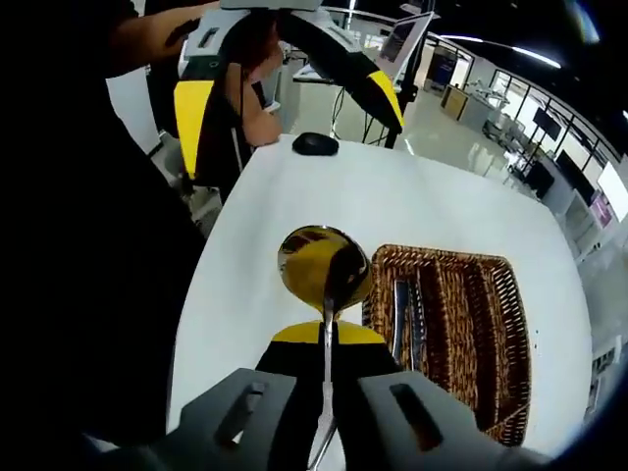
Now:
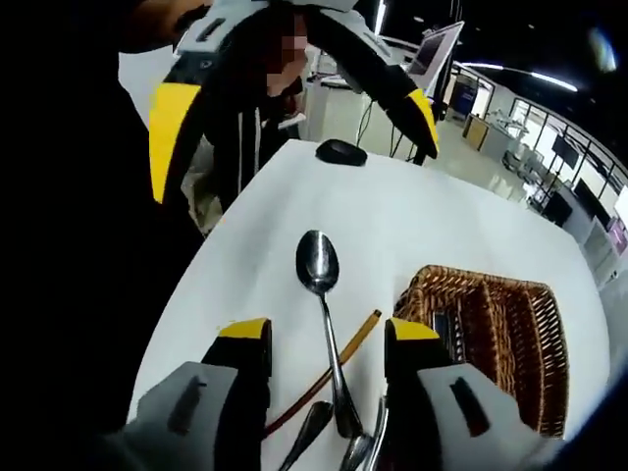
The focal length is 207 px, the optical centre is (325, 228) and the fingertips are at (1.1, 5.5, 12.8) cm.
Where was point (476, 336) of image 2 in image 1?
[430, 299]
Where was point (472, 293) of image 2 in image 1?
[428, 265]
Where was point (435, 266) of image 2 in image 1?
[390, 245]
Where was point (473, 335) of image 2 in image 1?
[429, 298]
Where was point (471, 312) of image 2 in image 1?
[428, 280]
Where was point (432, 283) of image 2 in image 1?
[391, 257]
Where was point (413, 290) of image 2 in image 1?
[372, 265]
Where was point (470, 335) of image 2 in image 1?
[427, 298]
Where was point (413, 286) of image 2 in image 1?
[373, 261]
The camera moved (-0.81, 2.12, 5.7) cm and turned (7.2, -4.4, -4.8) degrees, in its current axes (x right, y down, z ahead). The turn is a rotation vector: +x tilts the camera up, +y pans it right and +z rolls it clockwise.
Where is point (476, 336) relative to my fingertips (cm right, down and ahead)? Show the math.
In image 1: (430, 299)
Lens distortion: too large to triangulate
Depth ≈ 14.1 cm
Right of the camera ≈ 14.7 cm
Down from the camera ≈ 10.5 cm
Offset = (right, down, depth) − fingertips = (14.7, 10.5, 14.1) − (1.1, 5.5, 12.8) = (13.6, 5.0, 1.3) cm
Between the fingers? no
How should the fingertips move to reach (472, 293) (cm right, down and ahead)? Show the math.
In image 1: (428, 265)
Lens distortion: too large to triangulate
Depth ≈ 17.2 cm
Right of the camera ≈ 15.7 cm
Down from the camera ≈ 7.0 cm
Offset = (right, down, depth) − fingertips = (15.7, 7.0, 17.2) − (1.1, 5.5, 12.8) = (14.6, 1.5, 4.4) cm
Between the fingers? no
